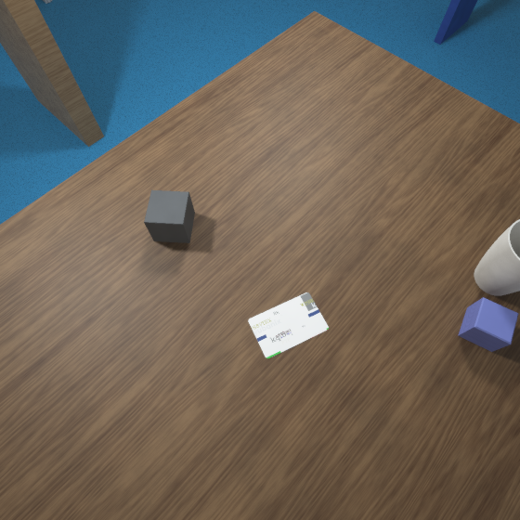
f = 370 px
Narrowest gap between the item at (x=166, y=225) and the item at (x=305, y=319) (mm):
135
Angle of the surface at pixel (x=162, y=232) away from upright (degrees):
0
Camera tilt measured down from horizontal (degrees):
64
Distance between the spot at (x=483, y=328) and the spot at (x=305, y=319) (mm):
199
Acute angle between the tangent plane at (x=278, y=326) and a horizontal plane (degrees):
0
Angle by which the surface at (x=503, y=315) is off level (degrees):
0
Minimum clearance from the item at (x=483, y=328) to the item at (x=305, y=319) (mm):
156
